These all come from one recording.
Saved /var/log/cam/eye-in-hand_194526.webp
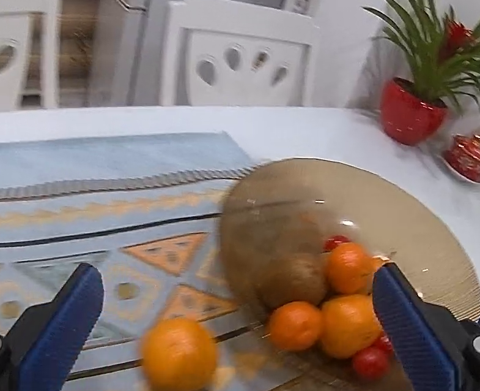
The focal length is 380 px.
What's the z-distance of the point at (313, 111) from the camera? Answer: Approximately 769 mm
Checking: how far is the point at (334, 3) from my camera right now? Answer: Approximately 818 mm
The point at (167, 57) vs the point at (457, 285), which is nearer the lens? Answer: The point at (457, 285)
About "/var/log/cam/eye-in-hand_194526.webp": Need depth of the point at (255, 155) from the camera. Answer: Approximately 555 mm
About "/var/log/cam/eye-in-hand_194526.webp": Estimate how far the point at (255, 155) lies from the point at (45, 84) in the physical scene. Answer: Approximately 401 mm
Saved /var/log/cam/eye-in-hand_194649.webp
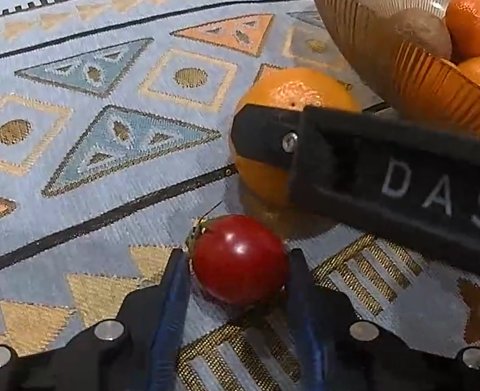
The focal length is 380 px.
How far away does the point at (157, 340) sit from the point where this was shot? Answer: Approximately 80 mm
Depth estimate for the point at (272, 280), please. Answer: Approximately 120 mm
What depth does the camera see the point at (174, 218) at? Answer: Approximately 150 mm
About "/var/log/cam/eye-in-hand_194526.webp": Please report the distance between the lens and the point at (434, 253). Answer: Approximately 382 mm
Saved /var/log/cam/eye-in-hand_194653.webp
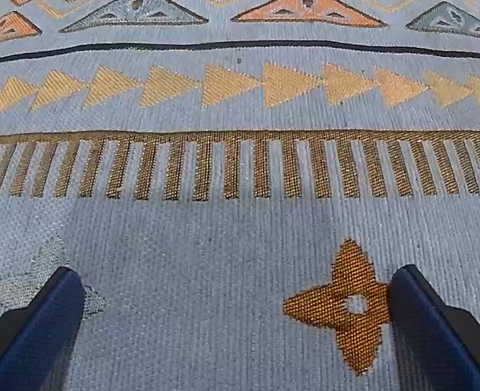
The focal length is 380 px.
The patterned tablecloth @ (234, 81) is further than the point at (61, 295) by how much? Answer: Approximately 67 mm
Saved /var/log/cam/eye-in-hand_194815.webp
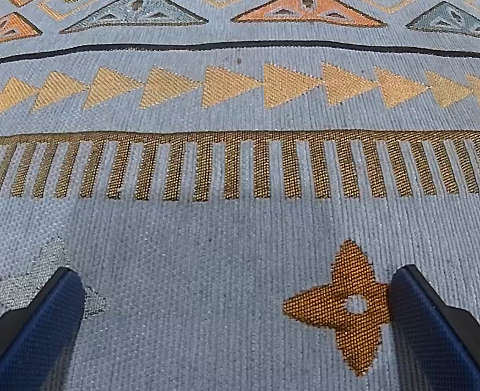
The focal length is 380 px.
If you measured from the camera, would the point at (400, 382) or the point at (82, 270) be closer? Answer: The point at (400, 382)
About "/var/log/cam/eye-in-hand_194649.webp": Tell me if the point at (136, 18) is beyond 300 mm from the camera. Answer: Nope
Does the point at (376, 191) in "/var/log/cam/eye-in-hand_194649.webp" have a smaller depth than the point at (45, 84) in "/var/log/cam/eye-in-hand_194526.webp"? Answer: Yep
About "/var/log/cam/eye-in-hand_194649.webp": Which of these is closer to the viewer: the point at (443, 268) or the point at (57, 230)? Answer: The point at (57, 230)
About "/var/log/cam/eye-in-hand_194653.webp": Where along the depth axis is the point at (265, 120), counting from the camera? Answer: Approximately 151 mm
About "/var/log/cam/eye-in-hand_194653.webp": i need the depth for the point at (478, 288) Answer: Approximately 110 mm
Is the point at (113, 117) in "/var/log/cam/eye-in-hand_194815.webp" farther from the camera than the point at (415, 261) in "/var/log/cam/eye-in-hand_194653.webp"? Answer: Yep
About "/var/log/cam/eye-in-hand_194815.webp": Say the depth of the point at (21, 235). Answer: Approximately 123 mm
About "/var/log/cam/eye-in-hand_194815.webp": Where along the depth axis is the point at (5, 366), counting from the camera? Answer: Approximately 65 mm
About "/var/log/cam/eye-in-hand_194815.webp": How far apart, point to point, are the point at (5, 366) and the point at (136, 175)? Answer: Approximately 86 mm
